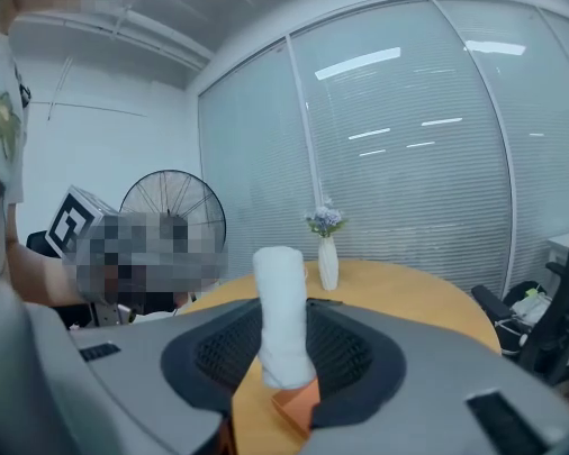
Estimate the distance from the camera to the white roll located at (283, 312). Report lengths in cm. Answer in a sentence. The white roll located at (283, 312) sits about 10.8 centimetres away.
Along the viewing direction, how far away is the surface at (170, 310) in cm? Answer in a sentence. Its depth is about 18.2 centimetres.
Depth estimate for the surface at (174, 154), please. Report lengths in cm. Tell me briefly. Approximately 146.0 centimetres.
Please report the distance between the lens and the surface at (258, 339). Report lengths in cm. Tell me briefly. Approximately 10.5 centimetres.
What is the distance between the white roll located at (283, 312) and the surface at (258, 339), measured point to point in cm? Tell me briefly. ~2.7 centimetres
